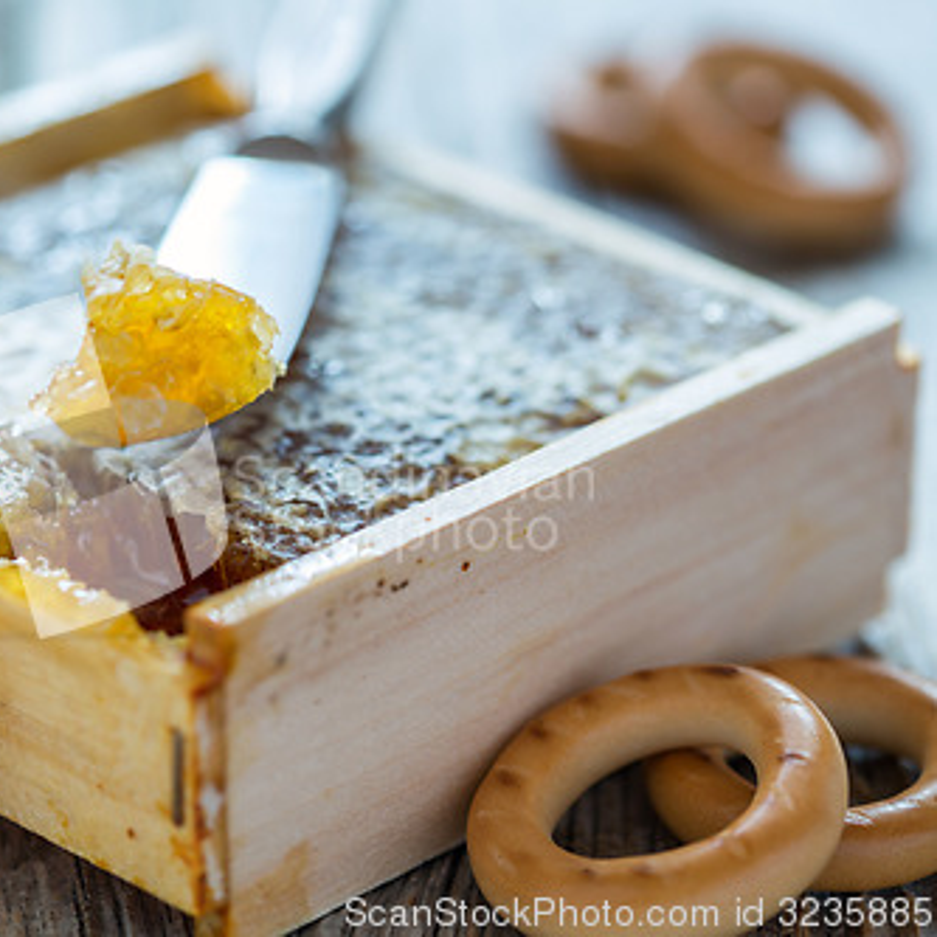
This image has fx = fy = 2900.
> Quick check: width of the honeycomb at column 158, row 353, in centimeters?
I'd put it at 3.8 centimeters.
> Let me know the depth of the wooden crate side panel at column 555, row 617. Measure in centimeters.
Approximately 44.9 centimeters.
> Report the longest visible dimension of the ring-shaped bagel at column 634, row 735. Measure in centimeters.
Somewhere around 5.7 centimeters.
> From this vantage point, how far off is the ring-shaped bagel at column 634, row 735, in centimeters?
44.9 centimeters or so.
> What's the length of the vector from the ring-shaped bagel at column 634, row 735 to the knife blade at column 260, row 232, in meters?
Close to 0.119 meters.
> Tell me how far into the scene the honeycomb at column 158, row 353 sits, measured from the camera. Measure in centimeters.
It's roughly 44.7 centimeters from the lens.
